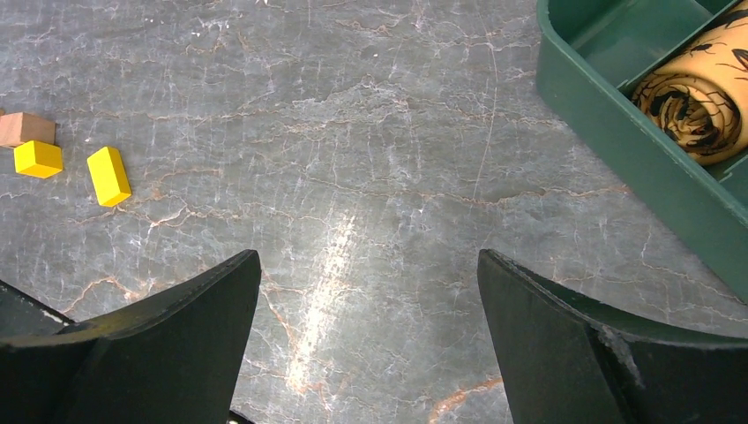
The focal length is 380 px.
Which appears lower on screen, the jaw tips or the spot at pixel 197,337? The spot at pixel 197,337
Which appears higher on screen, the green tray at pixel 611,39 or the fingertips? The green tray at pixel 611,39
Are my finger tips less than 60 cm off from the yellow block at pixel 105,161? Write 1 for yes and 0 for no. 1
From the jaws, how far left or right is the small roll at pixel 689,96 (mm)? Right by 164 mm
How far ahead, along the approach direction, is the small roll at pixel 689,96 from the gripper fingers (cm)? Approx. 8.7 cm
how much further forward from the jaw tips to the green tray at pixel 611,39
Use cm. Approx. 16.7 cm
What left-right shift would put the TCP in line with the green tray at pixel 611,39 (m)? Right by 0.161 m
